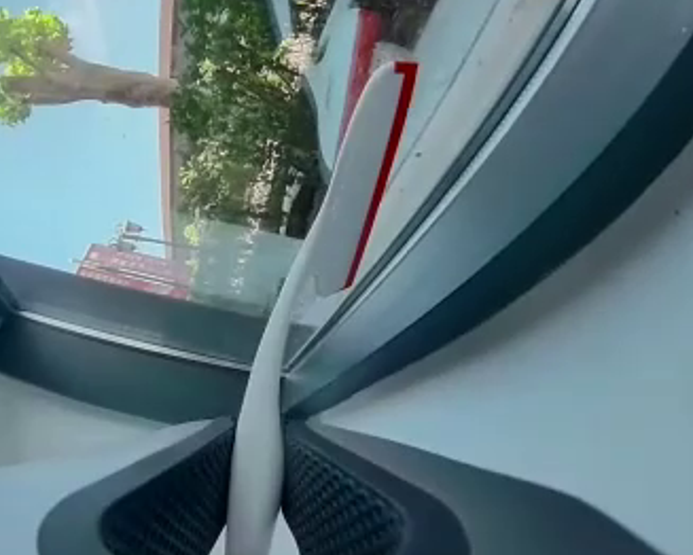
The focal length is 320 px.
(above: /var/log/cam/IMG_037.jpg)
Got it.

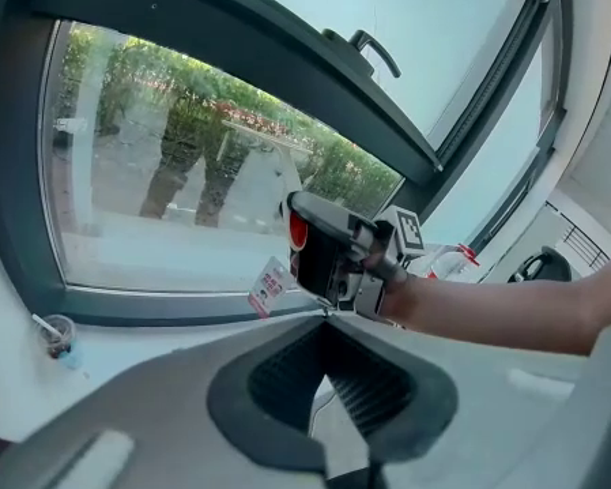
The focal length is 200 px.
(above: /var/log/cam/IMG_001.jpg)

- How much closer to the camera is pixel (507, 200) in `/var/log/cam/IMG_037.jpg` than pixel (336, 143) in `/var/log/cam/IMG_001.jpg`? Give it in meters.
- 0.275 meters
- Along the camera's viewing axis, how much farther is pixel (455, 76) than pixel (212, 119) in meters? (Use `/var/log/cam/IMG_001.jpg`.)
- 0.053 meters
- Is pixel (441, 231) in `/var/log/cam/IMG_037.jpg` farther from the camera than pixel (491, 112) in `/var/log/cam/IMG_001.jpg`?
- no
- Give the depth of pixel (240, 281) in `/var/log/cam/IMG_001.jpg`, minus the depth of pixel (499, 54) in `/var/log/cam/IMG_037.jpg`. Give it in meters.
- 0.503 meters
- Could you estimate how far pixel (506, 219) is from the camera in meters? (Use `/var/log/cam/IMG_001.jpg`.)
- 1.927 meters
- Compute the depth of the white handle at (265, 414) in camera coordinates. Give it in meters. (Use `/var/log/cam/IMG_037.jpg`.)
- 0.102 meters
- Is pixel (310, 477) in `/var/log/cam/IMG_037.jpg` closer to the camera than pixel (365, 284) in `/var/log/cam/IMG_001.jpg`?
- yes
